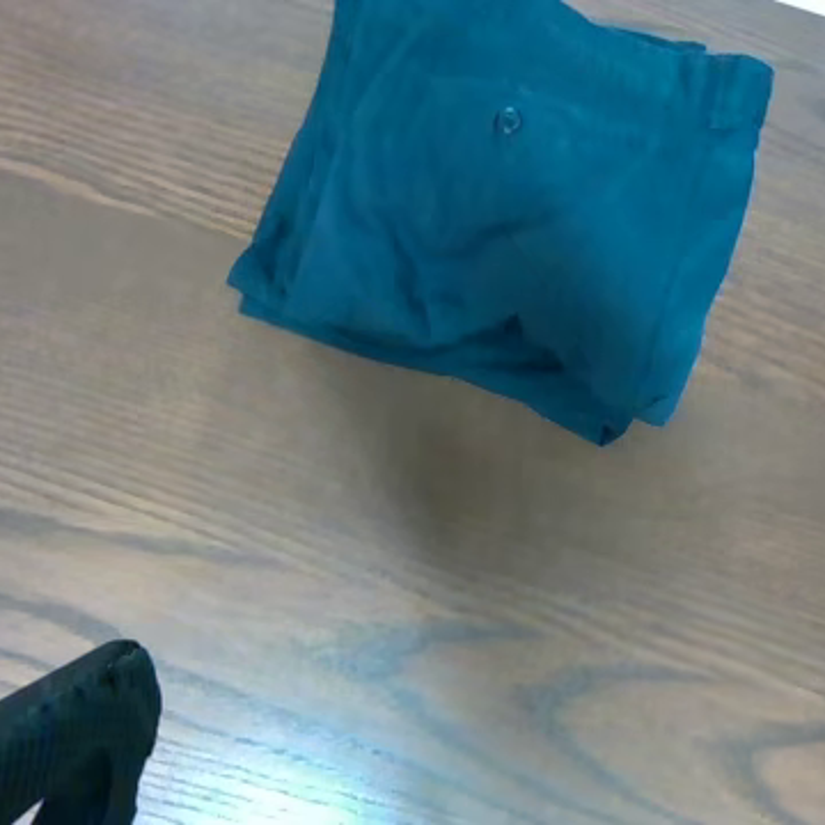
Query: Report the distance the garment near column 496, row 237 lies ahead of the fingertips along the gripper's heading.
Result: Approx. 32.8 centimeters.
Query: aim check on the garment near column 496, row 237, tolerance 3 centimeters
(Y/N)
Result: Y.
